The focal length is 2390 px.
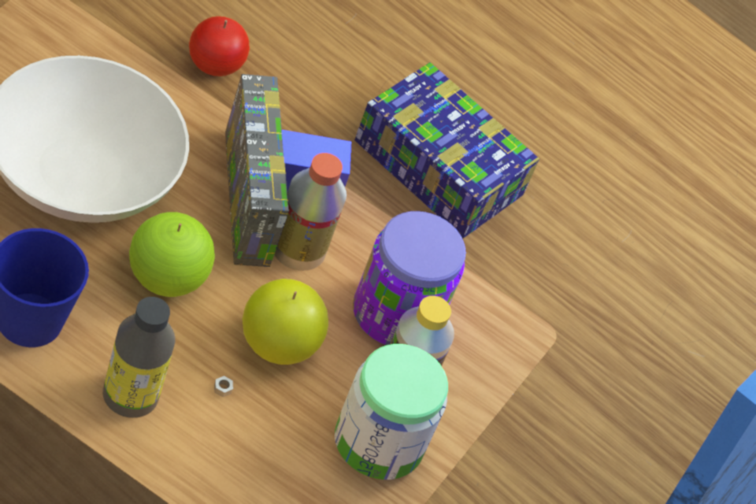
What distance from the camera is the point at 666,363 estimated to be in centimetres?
238.2

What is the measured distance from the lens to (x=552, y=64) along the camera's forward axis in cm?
259.7

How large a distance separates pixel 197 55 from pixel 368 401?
48.0 cm

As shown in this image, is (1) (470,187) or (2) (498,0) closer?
(1) (470,187)

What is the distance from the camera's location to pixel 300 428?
2.232m

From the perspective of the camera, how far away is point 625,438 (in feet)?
7.594

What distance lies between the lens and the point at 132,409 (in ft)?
7.168

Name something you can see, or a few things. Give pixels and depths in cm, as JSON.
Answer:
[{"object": "bottle", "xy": [139, 360], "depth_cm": 212.4}]

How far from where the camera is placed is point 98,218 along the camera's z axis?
89.07 inches

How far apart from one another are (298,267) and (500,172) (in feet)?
0.753

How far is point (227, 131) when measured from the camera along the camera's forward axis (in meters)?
2.416

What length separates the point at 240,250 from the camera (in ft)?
7.581

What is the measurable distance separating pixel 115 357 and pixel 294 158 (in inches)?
12.25

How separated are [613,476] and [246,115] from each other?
0.497m

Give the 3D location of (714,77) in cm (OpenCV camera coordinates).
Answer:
(37.2, -19.3, 264.2)

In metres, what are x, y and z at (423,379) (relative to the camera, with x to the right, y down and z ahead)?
(0.041, 0.115, 2.164)

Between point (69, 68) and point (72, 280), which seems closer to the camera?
point (72, 280)

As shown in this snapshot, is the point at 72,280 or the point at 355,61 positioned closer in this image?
the point at 72,280
